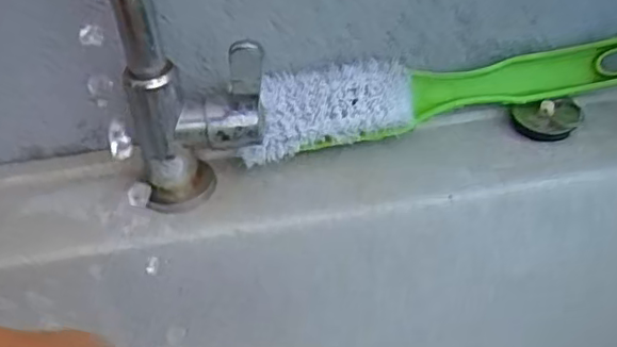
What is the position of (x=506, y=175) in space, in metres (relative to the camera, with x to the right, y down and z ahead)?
(0.106, 0.001, 0.365)

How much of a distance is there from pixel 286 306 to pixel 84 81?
164 mm

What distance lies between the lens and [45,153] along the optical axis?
38.9cm

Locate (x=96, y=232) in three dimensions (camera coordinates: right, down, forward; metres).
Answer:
(-0.109, 0.030, 0.346)

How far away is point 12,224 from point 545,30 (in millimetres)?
315

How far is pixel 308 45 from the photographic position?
378 mm

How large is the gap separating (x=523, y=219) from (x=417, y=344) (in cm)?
9.9

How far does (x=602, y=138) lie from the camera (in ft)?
1.265

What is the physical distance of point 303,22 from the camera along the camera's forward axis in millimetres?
369

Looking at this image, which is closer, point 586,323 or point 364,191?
point 364,191

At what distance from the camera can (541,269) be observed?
0.395 metres

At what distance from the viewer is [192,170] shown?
35.2cm

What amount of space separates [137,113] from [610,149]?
10.08 inches

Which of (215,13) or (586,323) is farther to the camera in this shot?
(586,323)

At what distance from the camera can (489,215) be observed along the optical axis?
1.191 ft

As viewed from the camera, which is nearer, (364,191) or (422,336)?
(364,191)

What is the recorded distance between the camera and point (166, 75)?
31.4cm

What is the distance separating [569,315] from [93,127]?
1.012ft

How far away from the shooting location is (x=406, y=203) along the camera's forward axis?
1.152ft

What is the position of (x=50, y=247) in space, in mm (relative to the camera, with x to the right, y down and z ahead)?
(-130, 37, 340)

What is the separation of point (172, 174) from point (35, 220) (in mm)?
80
